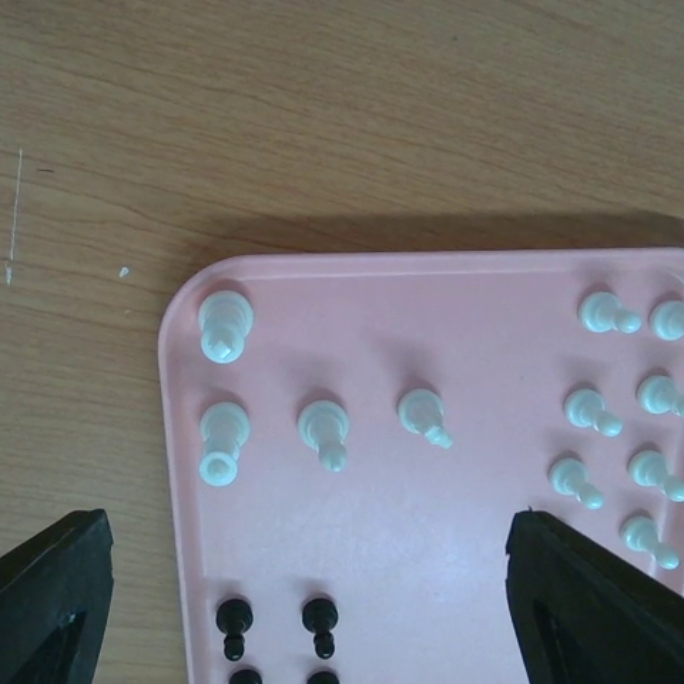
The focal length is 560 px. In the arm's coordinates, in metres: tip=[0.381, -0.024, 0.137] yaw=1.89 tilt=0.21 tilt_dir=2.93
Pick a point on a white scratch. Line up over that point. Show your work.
White scratch: pixel (9, 260)
Going straight down, the gripper lands at: (275, 358)
Offset right in the picture ≈ -0.094 m
Offset up in the picture ≈ 0.037 m
Picture right, in the arm's axes = (cos(yaw), sin(yaw)) = (cos(1.89), sin(1.89)) = (-0.314, 0.949)
Picture up, in the arm's axes = (-sin(yaw), cos(yaw)) = (-0.949, -0.314)
Move = offset right * picture right + offset up * picture up = -0.094 * (-0.314, 0.949) + 0.037 * (-0.949, -0.314) = (-0.006, -0.101) m
New position = tip + move = (0.381, -0.024) + (-0.006, -0.101) = (0.375, -0.125) m
Length of the move = sqrt((-0.006)^2 + (-0.101)^2) = 0.101 m
Lined up before moving (within 0.02 m)? 0.101 >= 0.02, so no
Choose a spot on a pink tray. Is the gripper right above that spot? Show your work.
Pink tray: pixel (395, 535)
Going straight down, the gripper lands at: (275, 358)
Offset right in the picture ≈ 0.050 m
Offset up in the picture ≈ -0.081 m
Picture right, in the arm's axes = (cos(yaw), sin(yaw)) = (cos(1.89), sin(1.89)) = (-0.314, 0.949)
Picture up, in the arm's axes = (-sin(yaw), cos(yaw)) = (-0.949, -0.314)
Move = offset right * picture right + offset up * picture up = 0.050 * (-0.314, 0.949) + (-0.081) * (-0.949, -0.314) = (0.061, 0.073) m
New position = tip + move = (0.381, -0.024) + (0.061, 0.073) = (0.442, 0.049) m
Length of the move = sqrt(0.061^2 + 0.073^2) = 0.095 m
Lined up (within 0.02 m)? 0.095 >= 0.02, so no
